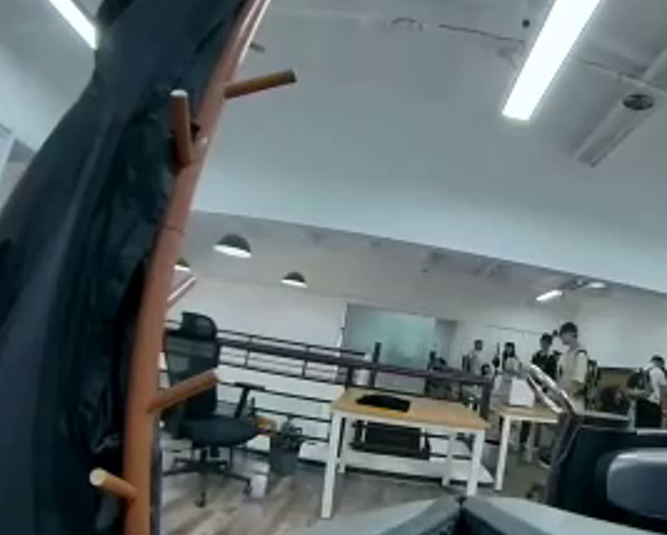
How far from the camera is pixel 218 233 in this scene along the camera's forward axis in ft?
16.366

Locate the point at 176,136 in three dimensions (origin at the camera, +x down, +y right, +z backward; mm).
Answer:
(-148, -181, -433)

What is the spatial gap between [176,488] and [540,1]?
161.96 inches

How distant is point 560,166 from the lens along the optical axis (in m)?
3.261

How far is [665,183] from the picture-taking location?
120.13 inches

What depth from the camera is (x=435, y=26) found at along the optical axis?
6.815 ft

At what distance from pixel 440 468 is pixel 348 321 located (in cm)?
204.0

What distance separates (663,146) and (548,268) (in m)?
1.746

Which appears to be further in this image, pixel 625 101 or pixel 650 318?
pixel 650 318

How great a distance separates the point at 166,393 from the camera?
42.6 cm

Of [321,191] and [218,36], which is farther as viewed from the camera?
[321,191]

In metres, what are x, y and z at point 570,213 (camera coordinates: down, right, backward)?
(-0.594, 2.273, -3.203)

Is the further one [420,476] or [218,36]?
[420,476]

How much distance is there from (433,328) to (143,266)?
417.7 cm

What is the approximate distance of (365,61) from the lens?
3300 mm

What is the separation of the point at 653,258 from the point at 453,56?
9.367ft

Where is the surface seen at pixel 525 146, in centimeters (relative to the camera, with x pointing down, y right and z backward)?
(-125.4, 181.3, -332.8)

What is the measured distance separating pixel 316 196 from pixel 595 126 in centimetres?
275.8

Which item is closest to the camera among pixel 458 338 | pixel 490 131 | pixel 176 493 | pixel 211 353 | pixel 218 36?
pixel 218 36

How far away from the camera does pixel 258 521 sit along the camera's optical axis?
6.593 feet

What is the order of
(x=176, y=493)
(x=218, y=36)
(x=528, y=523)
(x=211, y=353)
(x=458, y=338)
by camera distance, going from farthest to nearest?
(x=458, y=338) > (x=211, y=353) > (x=176, y=493) > (x=218, y=36) > (x=528, y=523)

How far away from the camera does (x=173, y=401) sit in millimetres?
427

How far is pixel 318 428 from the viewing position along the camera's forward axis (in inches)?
139.33
